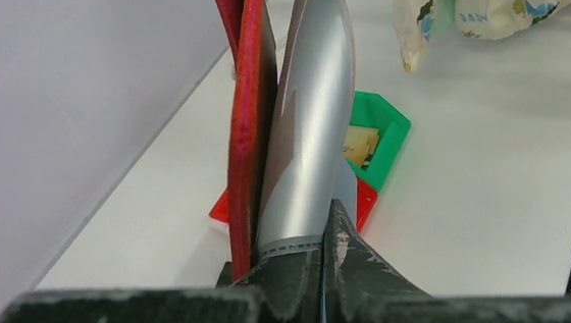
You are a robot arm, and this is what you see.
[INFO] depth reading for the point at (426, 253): 0.52 meters.
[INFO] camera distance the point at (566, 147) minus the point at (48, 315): 0.49 meters.
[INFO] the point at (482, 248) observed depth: 0.49 meters.
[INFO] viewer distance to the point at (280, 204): 0.10 meters.
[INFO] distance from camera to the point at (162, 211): 0.73 meters.
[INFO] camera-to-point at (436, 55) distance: 0.70 meters.
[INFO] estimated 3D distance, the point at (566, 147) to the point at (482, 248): 0.18 meters.
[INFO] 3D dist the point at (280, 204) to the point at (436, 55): 0.68 meters.
